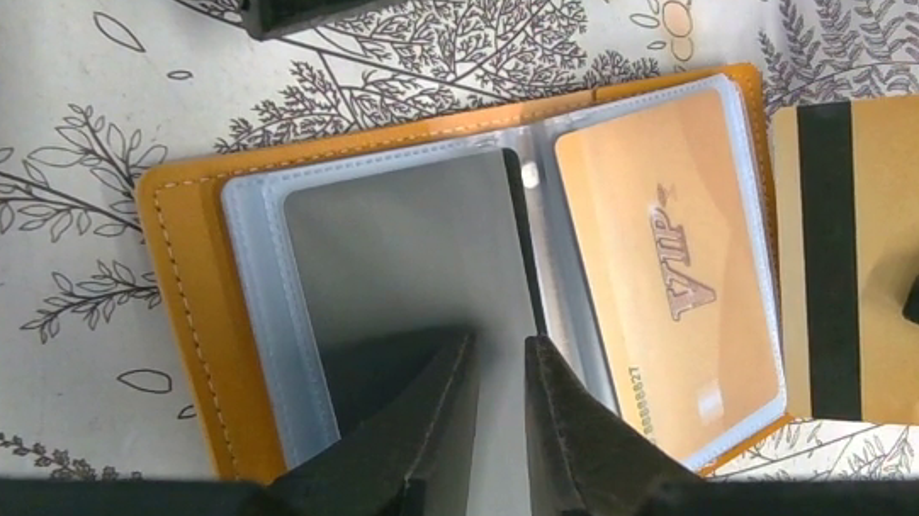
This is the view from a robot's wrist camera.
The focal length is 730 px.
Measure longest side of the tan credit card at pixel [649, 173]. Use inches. Approximately 3.4 in.
